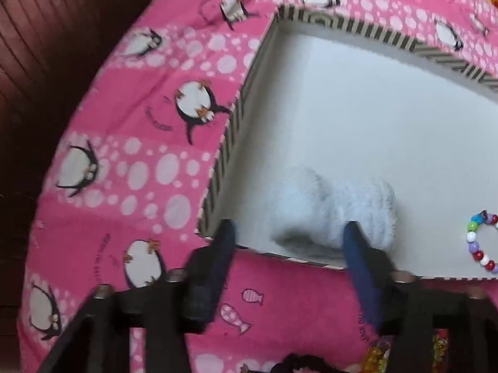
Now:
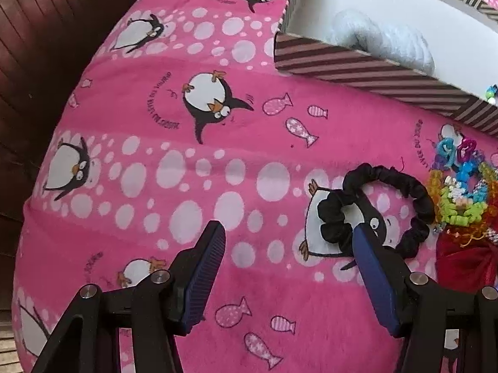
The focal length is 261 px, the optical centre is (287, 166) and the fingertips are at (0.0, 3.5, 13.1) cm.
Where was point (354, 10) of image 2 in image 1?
[300, 174]
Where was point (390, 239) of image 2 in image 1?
out of view
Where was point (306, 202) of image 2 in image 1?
out of view
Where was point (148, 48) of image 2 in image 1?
[86, 195]
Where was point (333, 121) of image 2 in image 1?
[268, 305]
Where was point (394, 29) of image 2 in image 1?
[352, 194]
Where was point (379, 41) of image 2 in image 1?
[325, 235]
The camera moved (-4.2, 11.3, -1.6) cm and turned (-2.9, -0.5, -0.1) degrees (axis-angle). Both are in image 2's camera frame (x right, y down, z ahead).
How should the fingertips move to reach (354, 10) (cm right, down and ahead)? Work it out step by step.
Match in image 1: (300, 174)
Lens distortion: too large to triangulate
Depth ≈ 16.5 cm
Right of the camera ≈ 5.0 cm
Down from the camera ≈ -11.6 cm
Offset = (right, down, depth) − fingertips = (5.0, -11.6, 16.5) − (0.0, 3.5, 13.1) = (5.0, -15.1, 3.4) cm
Would the fingertips close on that exact spot? no
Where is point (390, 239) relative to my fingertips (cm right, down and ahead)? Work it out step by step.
Match in image 1: out of view, so can't triangulate
Depth ≈ 14.4 cm
Right of the camera ≈ 6.2 cm
Down from the camera ≈ 4.4 cm
Offset = (right, down, depth) − fingertips = (6.2, 4.4, 14.4) − (0.0, 3.5, 13.1) = (6.2, 0.9, 1.3) cm
Would the fingertips close on that exact spot? no
